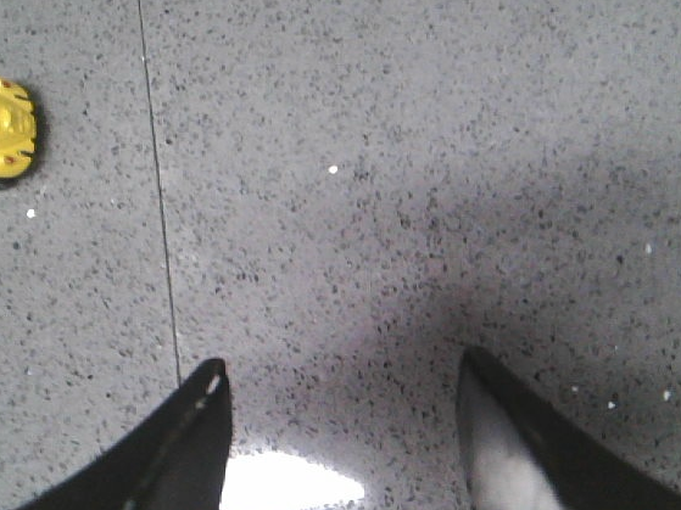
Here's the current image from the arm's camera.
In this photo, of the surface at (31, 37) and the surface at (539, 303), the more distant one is the surface at (31, 37).
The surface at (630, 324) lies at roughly 22.7 centimetres from the camera.
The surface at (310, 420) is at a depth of 23.1 centimetres.
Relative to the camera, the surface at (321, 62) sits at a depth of 25.5 centimetres.
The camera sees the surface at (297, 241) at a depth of 24.3 centimetres.
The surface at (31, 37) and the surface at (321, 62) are 13.3 centimetres apart.
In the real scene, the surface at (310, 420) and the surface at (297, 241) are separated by 7.0 centimetres, point to point.
